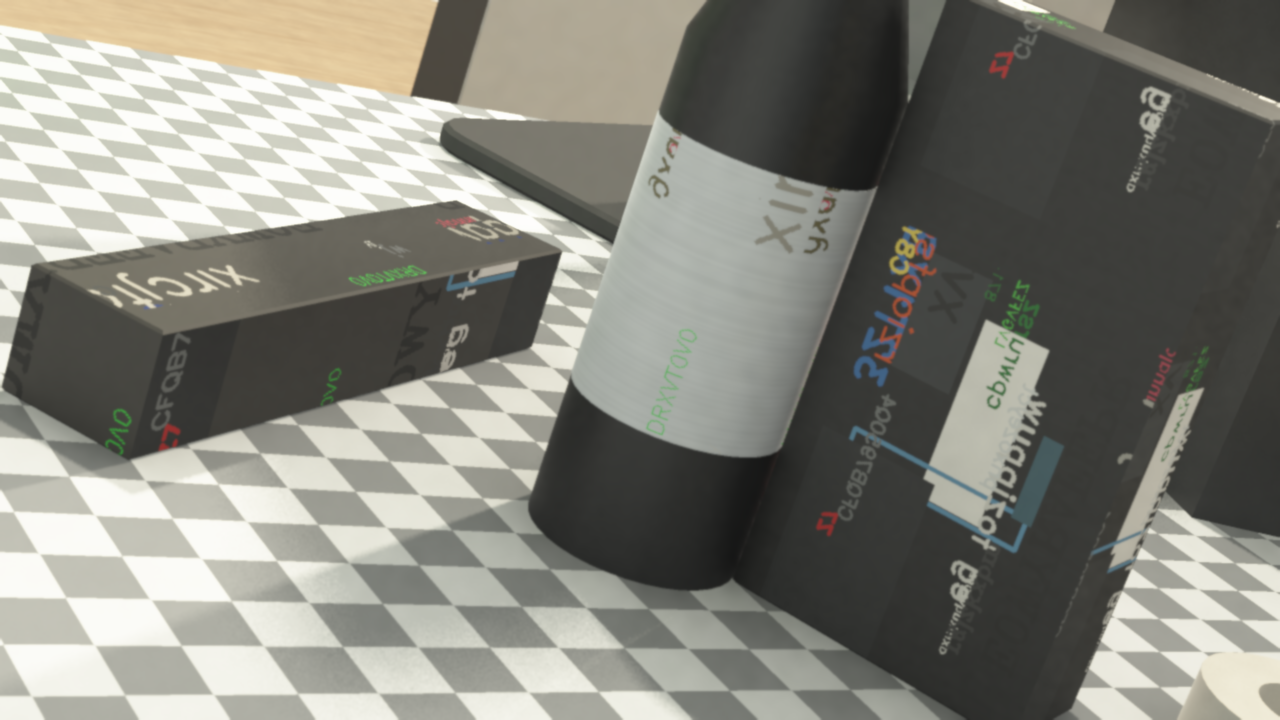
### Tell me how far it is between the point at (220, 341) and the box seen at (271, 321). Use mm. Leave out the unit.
21

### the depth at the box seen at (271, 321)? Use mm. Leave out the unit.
580

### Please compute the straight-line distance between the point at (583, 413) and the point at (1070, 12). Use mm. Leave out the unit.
1271

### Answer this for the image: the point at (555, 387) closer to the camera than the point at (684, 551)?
No

